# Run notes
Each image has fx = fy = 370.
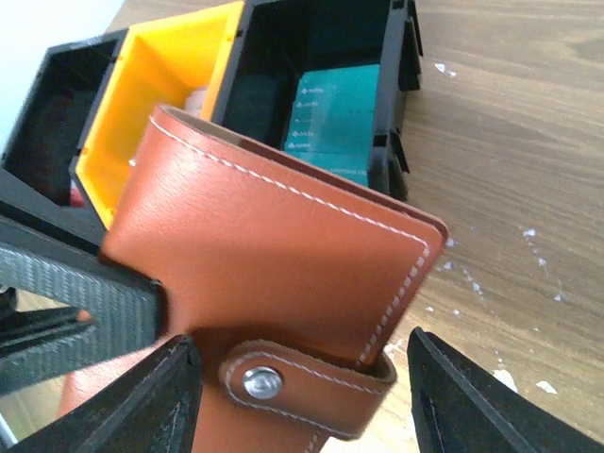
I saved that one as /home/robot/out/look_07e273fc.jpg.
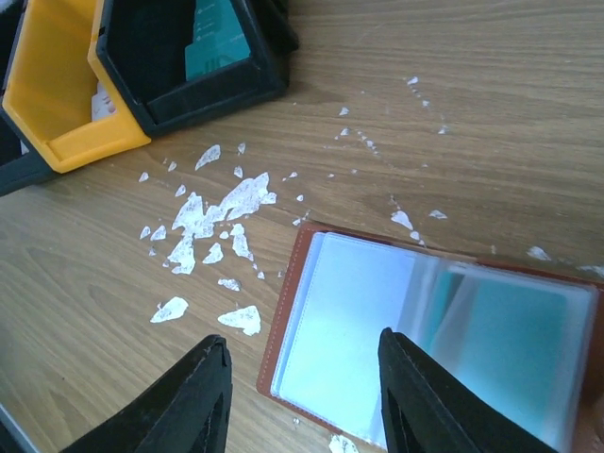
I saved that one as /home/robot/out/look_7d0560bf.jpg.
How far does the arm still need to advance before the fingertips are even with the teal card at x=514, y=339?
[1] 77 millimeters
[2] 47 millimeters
[2]

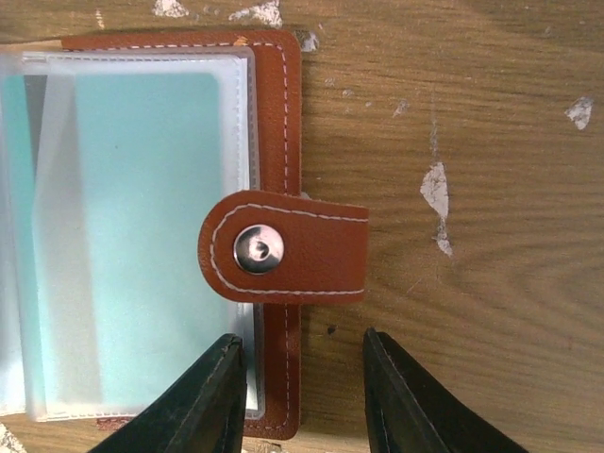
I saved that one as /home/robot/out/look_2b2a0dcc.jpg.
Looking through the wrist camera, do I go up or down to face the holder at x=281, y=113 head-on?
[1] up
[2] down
[1]

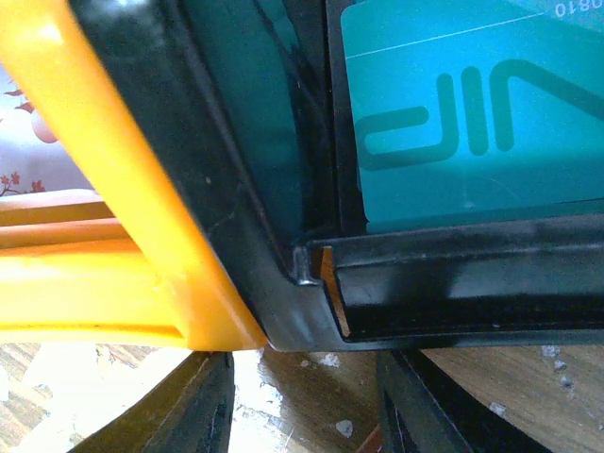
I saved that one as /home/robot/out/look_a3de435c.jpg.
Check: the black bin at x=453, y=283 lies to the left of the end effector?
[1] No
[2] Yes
[1]

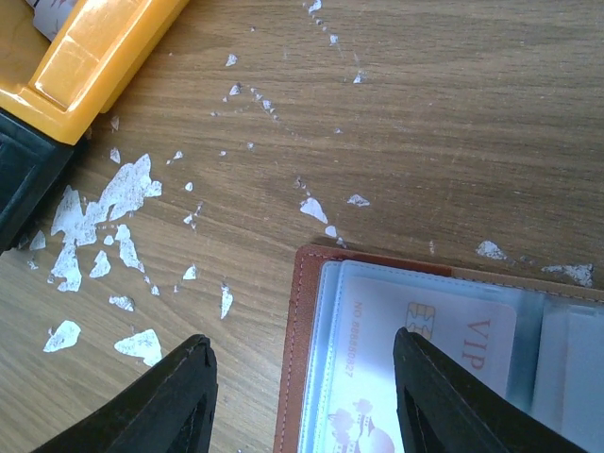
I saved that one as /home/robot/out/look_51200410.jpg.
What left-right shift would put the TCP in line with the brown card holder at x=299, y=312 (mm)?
Left 2 millimeters.

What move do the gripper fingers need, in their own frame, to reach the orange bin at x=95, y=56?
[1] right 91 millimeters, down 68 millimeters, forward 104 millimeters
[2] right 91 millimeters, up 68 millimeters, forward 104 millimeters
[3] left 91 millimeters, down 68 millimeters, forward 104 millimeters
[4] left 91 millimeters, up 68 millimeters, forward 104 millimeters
[4]

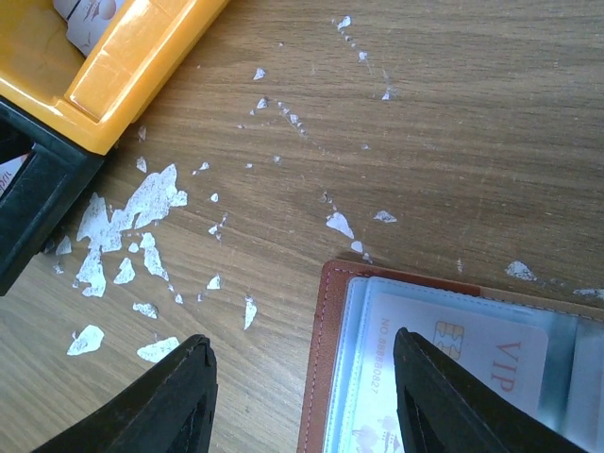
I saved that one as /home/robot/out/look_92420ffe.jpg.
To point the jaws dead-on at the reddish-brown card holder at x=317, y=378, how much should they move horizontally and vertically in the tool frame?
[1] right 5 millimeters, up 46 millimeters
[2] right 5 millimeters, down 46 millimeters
[2]

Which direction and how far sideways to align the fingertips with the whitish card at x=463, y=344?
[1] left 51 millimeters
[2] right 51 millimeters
[2]

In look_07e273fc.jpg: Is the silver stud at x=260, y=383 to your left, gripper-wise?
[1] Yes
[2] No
[1]

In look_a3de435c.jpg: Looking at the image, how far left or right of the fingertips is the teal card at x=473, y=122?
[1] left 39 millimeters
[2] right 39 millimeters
[2]

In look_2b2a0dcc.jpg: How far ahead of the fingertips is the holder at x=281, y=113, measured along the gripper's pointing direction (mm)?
20 millimeters.

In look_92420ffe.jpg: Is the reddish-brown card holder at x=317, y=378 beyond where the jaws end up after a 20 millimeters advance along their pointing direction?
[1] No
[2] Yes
[2]

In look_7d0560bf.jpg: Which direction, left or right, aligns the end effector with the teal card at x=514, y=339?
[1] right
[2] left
[1]

